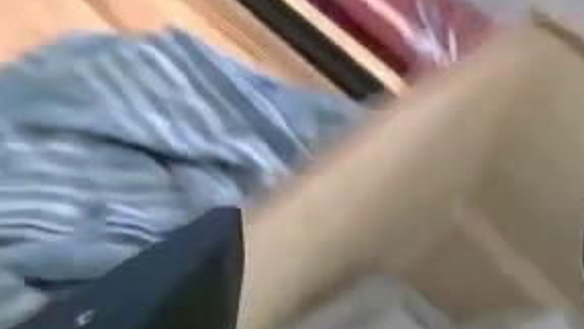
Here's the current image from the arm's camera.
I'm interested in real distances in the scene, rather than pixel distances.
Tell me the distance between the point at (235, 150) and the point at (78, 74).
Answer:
About 15.3 centimeters
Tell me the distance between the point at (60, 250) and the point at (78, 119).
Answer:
About 11.8 centimeters
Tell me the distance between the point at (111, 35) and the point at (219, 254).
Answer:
About 48.1 centimeters
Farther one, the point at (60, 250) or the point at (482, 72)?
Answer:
The point at (60, 250)
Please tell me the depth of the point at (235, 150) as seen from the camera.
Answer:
About 43.5 centimeters
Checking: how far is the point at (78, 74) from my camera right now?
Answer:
About 50.7 centimeters
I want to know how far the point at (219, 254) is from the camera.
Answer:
About 9.2 centimeters
